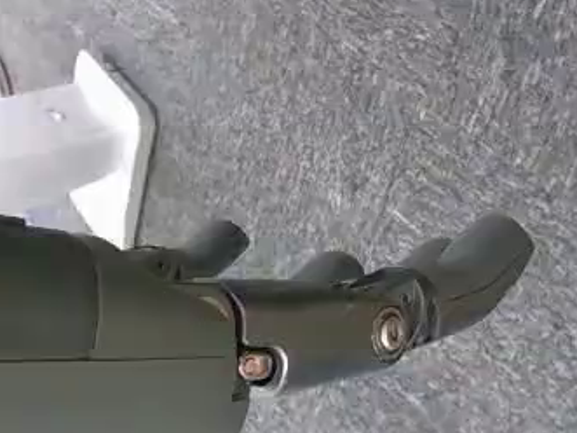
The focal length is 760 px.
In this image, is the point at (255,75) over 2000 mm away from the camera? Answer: nope
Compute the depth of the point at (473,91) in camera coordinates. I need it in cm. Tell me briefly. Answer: From the viewpoint of this photo, the point at (473,91) is 72.4 cm away.
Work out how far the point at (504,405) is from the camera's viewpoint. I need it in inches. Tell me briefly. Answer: The point at (504,405) has a depth from the camera of 29.4 in.
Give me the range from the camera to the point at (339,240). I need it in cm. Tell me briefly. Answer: Looking through the camera, the point at (339,240) is about 92.5 cm away.
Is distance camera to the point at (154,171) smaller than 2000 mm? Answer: yep
